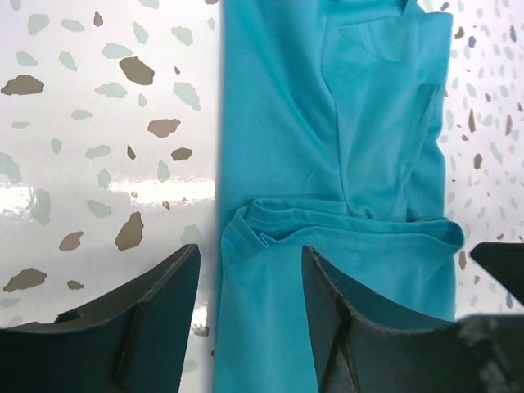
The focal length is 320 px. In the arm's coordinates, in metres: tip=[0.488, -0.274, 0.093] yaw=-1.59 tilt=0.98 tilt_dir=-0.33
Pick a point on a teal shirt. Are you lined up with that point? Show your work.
Teal shirt: at (333, 161)
Where the gripper would land, going straight down: (206, 241)
Offset right in the image ≈ 0.100 m
Offset up in the image ≈ 0.062 m
Image right, in the arm's axes = (cos(yaw), sin(yaw)) = (cos(-1.59), sin(-1.59)) = (-0.019, -1.000)
Image up, in the arm's axes = (-sin(yaw), cos(yaw)) = (1.000, -0.019)
Move = offset right · image right + offset up · image up = 0.100 · (-0.019, -1.000) + 0.062 · (1.000, -0.019) = (0.060, -0.101) m
Goal = tip + move = (0.488, -0.274) + (0.060, -0.101) = (0.548, -0.375) m
Distance to move = √(0.060² + (-0.101)²) = 0.117 m
Lined up (within 0.02 m)? 0.117 ≥ 0.02, so no
